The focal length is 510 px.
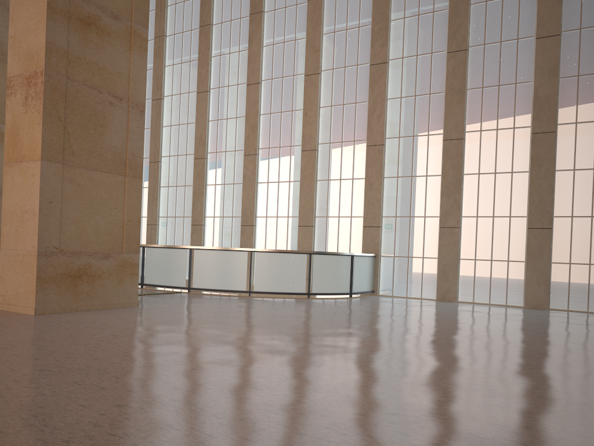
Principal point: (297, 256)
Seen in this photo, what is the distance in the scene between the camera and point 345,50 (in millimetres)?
23009

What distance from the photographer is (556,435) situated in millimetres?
4910

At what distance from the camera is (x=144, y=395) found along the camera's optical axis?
569 cm

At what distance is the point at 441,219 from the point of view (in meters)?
20.6

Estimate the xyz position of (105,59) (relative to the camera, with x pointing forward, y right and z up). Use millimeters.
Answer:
(13058, -4877, 5010)

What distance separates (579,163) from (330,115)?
10.4 m

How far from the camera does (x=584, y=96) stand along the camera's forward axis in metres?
18.3

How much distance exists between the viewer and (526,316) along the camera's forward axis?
51.9ft

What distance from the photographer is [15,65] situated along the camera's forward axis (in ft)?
40.0

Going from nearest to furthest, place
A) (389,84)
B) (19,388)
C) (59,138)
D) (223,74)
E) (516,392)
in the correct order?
(19,388)
(516,392)
(59,138)
(389,84)
(223,74)

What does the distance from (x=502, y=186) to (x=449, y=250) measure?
3113 millimetres

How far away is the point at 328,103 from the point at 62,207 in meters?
14.5

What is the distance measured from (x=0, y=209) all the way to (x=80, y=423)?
607 inches

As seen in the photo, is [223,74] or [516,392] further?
[223,74]

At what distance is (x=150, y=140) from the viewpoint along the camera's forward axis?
94.8ft

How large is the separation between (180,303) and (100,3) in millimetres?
8315

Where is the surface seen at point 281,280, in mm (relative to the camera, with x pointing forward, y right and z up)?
(18814, -585, -882)

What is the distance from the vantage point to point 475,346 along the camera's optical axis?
9895 millimetres

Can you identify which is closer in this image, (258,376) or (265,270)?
(258,376)

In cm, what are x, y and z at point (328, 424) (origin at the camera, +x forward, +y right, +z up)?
(496, 30, -162)

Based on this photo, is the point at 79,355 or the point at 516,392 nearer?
the point at 516,392

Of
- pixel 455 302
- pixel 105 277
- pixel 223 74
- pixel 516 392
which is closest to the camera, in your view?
pixel 516 392

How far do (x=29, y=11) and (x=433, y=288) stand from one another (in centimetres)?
1633
